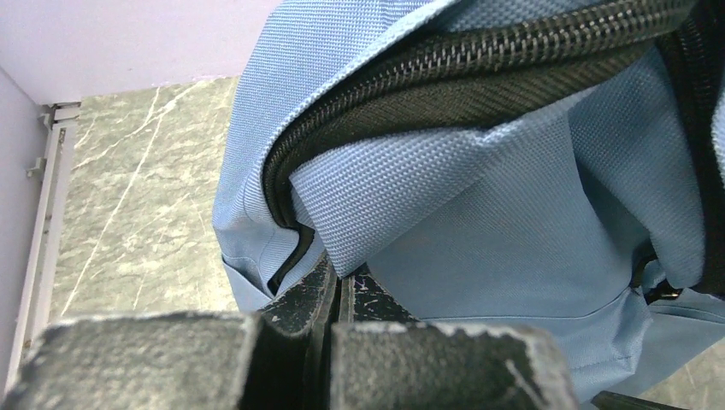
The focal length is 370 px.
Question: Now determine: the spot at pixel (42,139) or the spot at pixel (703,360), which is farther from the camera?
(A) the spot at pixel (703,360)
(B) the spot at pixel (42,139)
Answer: B

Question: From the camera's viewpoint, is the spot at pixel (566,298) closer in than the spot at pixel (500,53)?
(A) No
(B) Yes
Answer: A

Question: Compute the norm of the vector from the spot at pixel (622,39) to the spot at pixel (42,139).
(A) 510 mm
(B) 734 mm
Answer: B

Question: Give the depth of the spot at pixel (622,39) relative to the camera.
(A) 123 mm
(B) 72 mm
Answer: B

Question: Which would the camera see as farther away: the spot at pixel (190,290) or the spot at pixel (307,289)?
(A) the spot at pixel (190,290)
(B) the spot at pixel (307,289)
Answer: A

